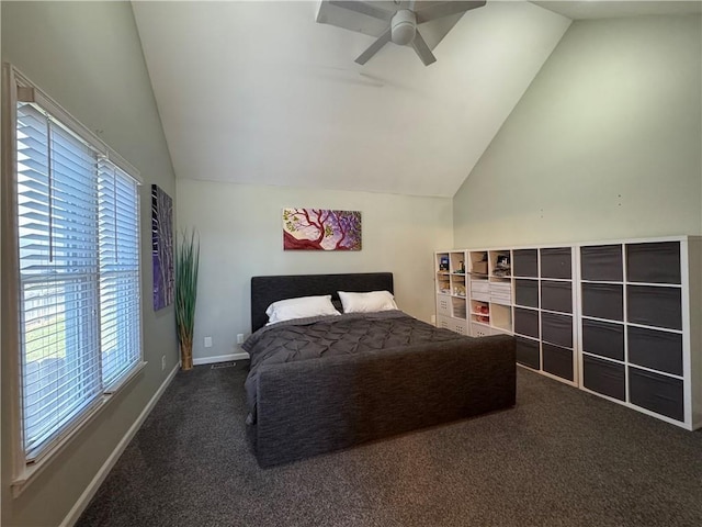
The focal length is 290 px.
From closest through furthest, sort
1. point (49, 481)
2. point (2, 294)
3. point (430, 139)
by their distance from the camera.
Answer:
point (2, 294)
point (49, 481)
point (430, 139)

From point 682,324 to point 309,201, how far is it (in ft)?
11.7

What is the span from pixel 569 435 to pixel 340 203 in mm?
3236

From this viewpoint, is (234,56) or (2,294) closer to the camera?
(2,294)

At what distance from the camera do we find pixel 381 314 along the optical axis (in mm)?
3373

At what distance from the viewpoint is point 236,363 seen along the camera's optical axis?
3.35m

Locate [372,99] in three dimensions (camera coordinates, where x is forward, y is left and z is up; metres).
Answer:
(2.92, -0.22, 1.67)

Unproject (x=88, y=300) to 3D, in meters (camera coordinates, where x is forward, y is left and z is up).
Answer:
(1.45, 1.33, -0.19)

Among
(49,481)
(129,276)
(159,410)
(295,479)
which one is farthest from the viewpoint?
(159,410)

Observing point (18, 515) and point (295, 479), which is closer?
point (18, 515)

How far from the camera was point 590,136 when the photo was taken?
108 inches

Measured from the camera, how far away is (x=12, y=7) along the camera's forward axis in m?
1.03

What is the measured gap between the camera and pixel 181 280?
313cm

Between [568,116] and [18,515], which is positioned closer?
[18,515]

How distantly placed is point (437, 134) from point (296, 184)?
1.84 m

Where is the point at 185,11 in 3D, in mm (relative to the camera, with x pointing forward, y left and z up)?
(2104, 1213, 1849)

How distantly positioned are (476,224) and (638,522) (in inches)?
132

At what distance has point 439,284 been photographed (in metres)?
4.41

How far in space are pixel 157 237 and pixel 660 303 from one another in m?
3.96

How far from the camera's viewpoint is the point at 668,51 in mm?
2215

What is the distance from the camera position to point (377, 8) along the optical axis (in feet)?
5.88

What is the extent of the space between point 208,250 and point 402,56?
2.86 meters

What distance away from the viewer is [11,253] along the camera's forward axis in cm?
99
